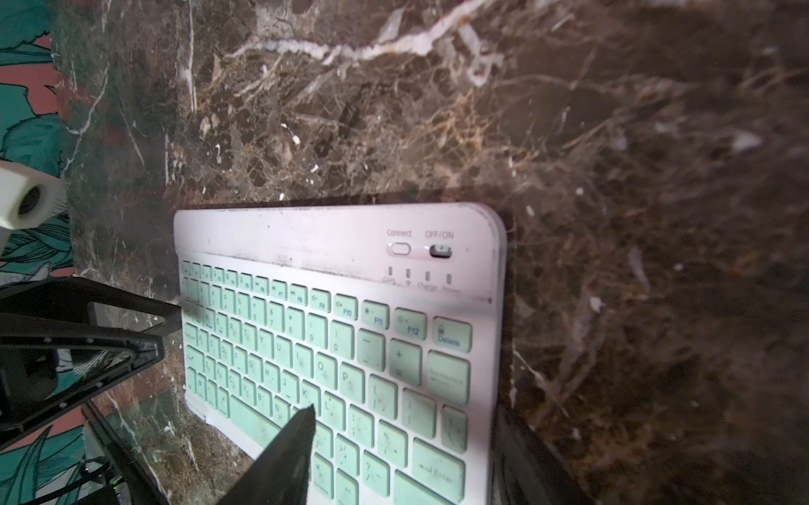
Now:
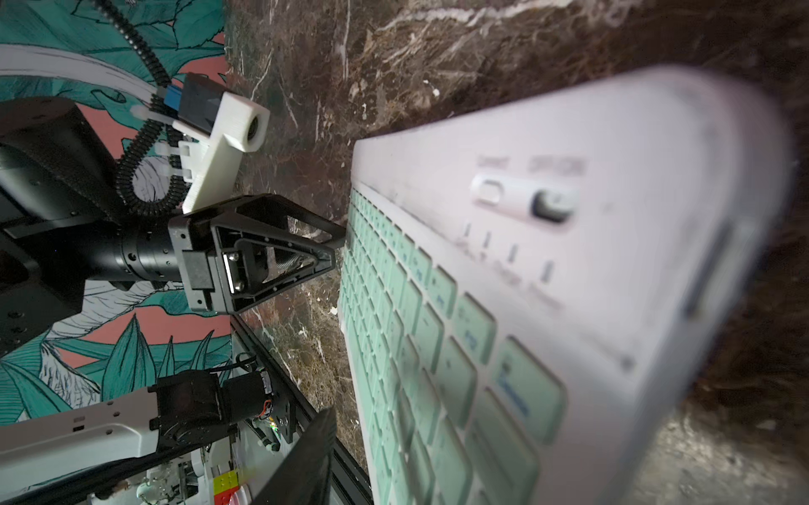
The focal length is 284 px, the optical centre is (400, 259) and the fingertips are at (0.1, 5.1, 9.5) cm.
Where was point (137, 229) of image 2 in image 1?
out of view
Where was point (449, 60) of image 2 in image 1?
[307, 103]
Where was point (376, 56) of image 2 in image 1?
[226, 88]
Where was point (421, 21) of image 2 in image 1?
[273, 52]
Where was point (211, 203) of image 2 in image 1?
out of view
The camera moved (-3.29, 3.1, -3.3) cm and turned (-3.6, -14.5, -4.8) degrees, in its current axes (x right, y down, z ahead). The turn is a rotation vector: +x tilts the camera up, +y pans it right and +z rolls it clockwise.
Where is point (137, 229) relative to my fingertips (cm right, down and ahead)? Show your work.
Same point in image 1: out of view, so can't triangulate
Estimated depth ≈ 20.2 cm
Right of the camera = (x − centre x) × depth ÷ focal length = (137 − 400) × 20.2 ÷ 284 = -18.7 cm
Down from the camera = (y − centre y) × depth ÷ focal length = (229 − 259) × 20.2 ÷ 284 = -2.1 cm
Offset = (right, down, depth) − fingertips = (-18.7, -2.1, 20.2) − (0.1, 5.1, 9.5) = (-18.8, -7.2, 10.7) cm
Is that point where the fingertips would close? no
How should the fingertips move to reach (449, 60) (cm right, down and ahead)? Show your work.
Same point in image 1: (307, 103)
Lens distortion: small
Without the rotation = (307, 103) rotated by (3.6, 14.5, 4.8) degrees = (394, 82)
Disparity in x = 394 − 449 = -55 px
Pixels from centre = 394 − 400 = -6 px
Depth = (focal length × move right − pixels from centre × move ahead) ÷ disparity = (284 × (-3.29) − (-6) × (-3.3)) ÷ (-55) = (-934.36 − 19.8) ÷ (-55) = -954.16 ÷ (-55) = 17.3 cm
Right of the camera ≈ 3.0 cm
Down from the camera ≈ -11.3 cm
Offset = (right, down, depth) − fingertips = (3.0, -11.3, 17.3) − (0.1, 5.1, 9.5) = (2.9, -16.4, 7.8) cm
Is that point where the fingertips would close? no
